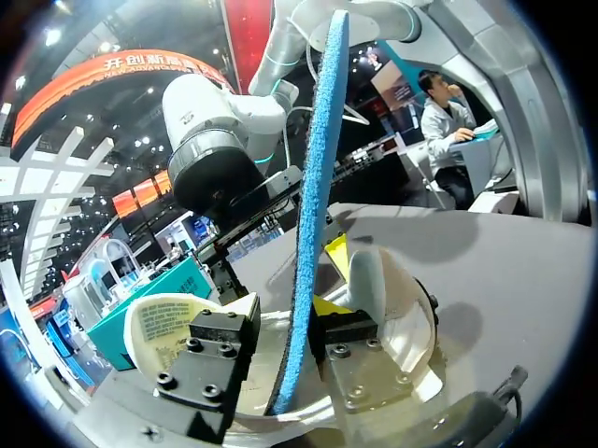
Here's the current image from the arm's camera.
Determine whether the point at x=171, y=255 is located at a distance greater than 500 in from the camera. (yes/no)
no

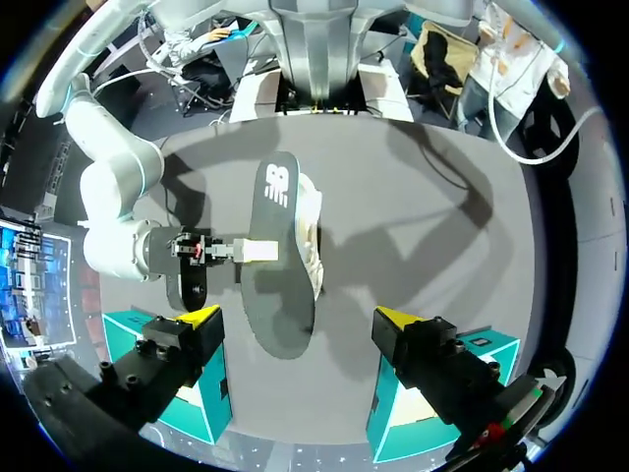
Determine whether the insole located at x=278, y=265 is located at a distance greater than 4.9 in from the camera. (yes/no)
yes

